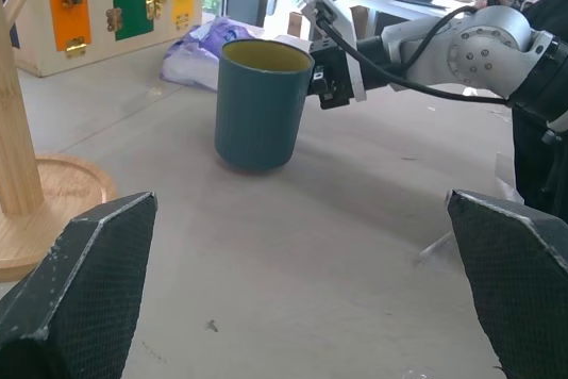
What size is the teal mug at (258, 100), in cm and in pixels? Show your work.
Real span ≈ 11.1 cm
Endpoints: (243, 170), (271, 42)
Span in the image = √((271 - 243)² + (170 - 42)²) = 131 px
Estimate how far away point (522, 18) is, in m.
0.32
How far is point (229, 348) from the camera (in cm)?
22.7
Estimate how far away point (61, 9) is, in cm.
45.4
